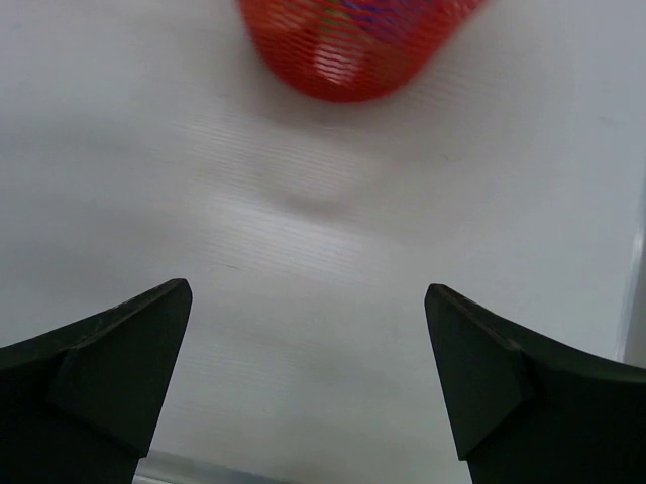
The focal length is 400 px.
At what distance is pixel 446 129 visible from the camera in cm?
35.7

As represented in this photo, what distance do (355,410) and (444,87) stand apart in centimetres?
29.7

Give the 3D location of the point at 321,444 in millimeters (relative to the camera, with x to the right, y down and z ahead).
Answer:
(-2, 162, 323)

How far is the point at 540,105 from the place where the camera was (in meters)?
0.366

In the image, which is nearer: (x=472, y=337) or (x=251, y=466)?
(x=472, y=337)

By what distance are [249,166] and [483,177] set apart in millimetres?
209

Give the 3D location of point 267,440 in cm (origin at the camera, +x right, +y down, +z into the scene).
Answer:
(-4.5, 15.7, 32.0)

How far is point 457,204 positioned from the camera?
0.351m

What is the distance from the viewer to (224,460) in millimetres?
316

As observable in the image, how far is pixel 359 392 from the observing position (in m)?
0.330

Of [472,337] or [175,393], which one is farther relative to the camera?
[175,393]

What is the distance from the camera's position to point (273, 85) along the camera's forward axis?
34.8cm

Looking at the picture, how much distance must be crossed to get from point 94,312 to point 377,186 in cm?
25.8

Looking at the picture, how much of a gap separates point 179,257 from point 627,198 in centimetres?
40.9

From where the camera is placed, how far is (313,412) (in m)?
0.325

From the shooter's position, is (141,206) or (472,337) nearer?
(472,337)

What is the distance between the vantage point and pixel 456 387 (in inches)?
4.52
